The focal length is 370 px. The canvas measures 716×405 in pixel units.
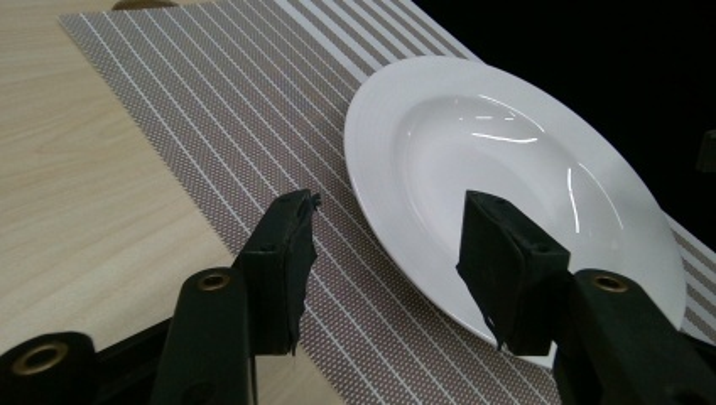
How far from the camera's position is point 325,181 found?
215 mm

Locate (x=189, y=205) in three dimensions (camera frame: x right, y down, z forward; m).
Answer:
(-0.083, 0.001, 0.181)

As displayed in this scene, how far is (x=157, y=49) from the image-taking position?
0.23m

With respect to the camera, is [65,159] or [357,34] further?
[357,34]

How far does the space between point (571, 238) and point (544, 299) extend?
7.80 inches

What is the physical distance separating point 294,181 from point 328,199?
0.072ft

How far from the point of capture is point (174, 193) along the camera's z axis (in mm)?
182

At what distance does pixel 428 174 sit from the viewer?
0.24 metres

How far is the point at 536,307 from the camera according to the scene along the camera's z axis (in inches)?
2.88

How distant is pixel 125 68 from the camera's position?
217 mm

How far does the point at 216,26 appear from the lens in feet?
0.87

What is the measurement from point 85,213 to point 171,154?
1.93 inches

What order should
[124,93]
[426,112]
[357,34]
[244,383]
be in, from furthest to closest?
[357,34], [426,112], [124,93], [244,383]

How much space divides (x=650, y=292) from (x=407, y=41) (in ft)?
0.87

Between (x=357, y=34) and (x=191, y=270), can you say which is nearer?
(x=191, y=270)

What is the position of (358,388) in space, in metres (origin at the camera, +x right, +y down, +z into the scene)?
(0.000, 0.080, 0.157)

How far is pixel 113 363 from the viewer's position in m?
0.06

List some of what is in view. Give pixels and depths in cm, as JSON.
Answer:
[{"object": "glossy round white plate", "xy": [507, 144], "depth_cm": 27.3}, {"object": "placemat", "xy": [210, 102], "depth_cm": 22.2}]
